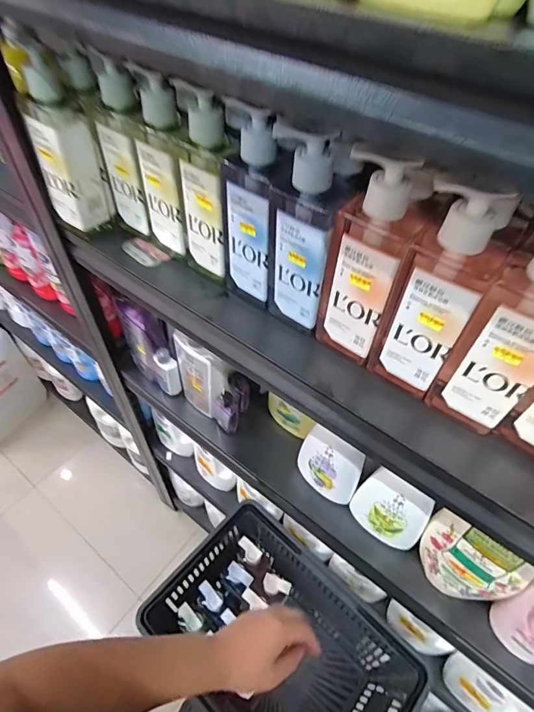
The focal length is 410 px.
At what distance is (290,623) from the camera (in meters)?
0.539

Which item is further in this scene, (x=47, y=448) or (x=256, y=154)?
(x=47, y=448)

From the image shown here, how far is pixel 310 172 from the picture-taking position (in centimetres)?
36.2

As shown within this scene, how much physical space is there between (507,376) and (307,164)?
25.0 cm

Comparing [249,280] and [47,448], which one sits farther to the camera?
[47,448]

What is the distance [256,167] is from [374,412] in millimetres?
288

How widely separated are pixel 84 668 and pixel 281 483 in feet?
1.415

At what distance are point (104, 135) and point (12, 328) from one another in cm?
130.5

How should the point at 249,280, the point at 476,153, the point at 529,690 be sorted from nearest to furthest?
the point at 476,153, the point at 249,280, the point at 529,690

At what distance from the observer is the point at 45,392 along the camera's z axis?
71.53 inches

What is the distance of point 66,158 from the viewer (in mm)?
506

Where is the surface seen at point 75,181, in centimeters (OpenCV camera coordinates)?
(-24.6, -22.4, 52.5)

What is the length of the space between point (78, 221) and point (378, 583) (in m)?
0.746

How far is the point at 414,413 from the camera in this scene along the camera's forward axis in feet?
1.460

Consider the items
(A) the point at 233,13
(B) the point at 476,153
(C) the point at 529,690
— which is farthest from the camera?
(C) the point at 529,690

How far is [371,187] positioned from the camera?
33.7 centimetres

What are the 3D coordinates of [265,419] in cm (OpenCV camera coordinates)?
(-0.3, 12.6, 80.7)

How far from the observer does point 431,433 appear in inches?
17.12

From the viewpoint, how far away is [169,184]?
0.482m

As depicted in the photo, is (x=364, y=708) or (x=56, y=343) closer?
(x=364, y=708)

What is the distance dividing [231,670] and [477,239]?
20.98 inches

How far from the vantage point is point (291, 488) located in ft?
2.466

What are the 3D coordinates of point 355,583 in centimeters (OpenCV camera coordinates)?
(18.2, 46.5, 83.7)
